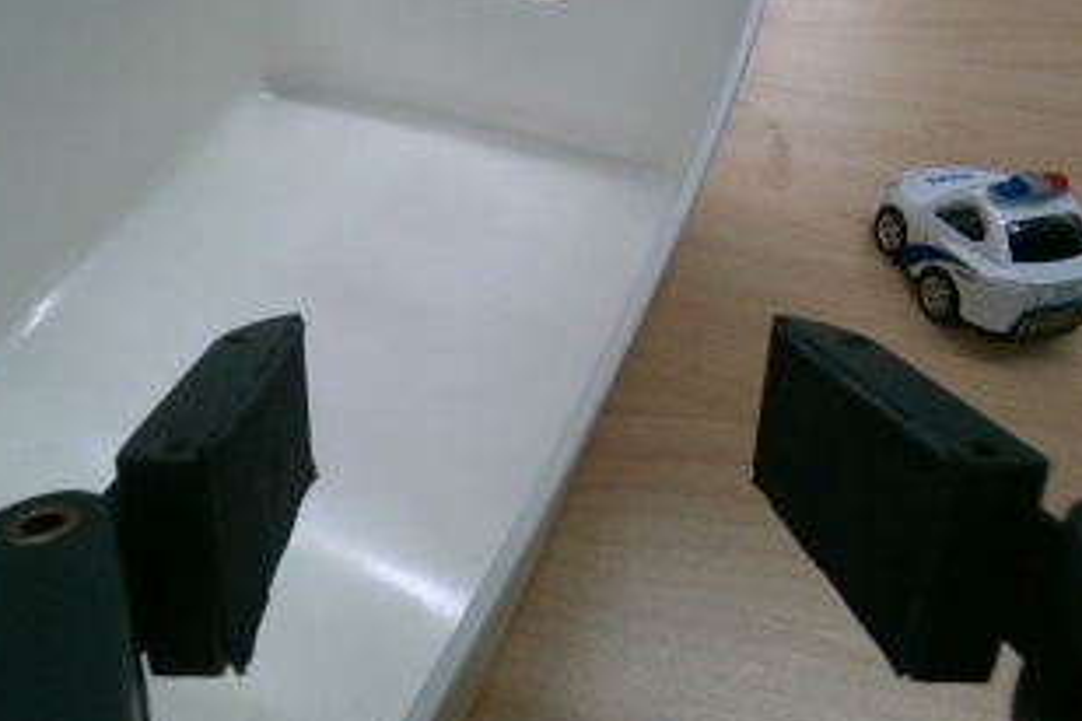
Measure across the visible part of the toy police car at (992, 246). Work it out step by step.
Actual size ≈ 4.5 cm
Edges: (992, 173), (992, 334)
Size in pixels = 334 − 173 = 161 px
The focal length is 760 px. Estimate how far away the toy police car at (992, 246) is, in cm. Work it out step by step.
Depth = focal length × actual size ÷ size in pixels = 760 × 4.5 ÷ 161 = 21.2 cm
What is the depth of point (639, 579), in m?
0.18
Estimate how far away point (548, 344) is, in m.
0.23
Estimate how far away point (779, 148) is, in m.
0.28
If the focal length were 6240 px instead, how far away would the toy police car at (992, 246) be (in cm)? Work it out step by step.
Depth = focal length × actual size ÷ size in pixels = 6240 × 4.5 ÷ 161 = 174.4 cm
